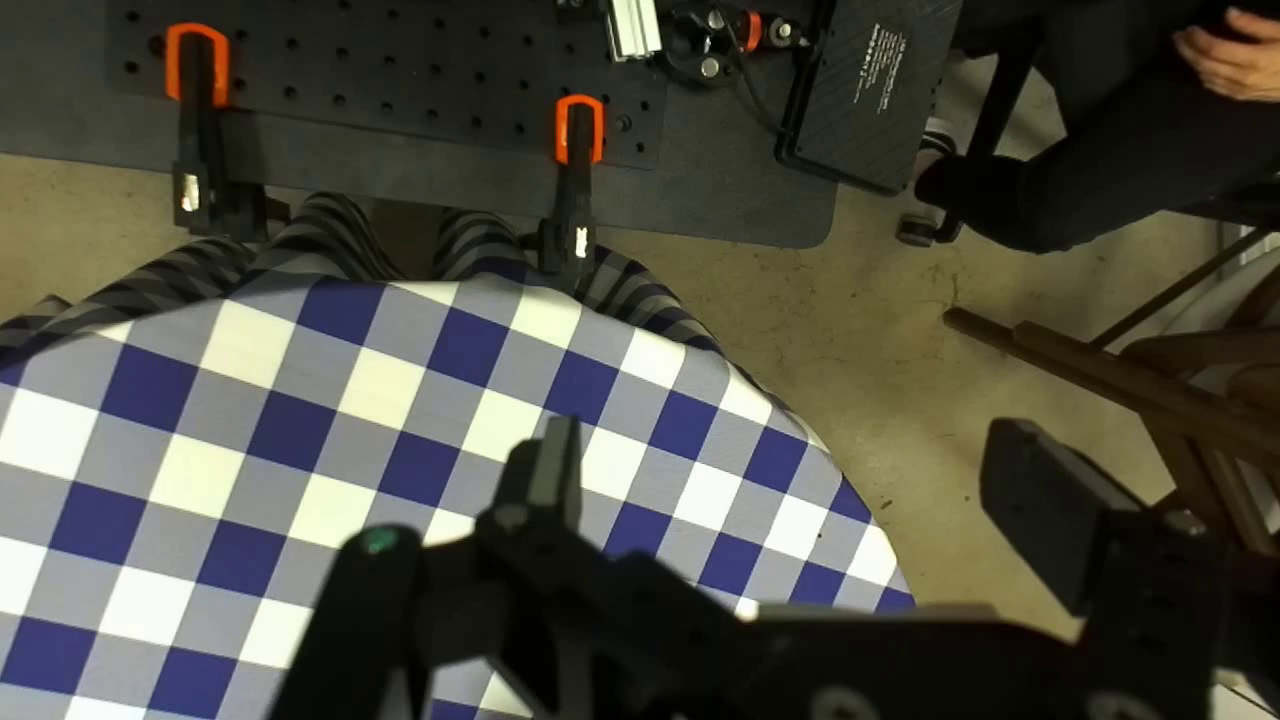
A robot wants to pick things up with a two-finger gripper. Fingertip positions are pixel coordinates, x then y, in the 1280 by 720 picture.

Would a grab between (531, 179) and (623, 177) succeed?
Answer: Yes

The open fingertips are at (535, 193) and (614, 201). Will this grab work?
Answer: Yes

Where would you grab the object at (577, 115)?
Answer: [[573, 83], [582, 224]]

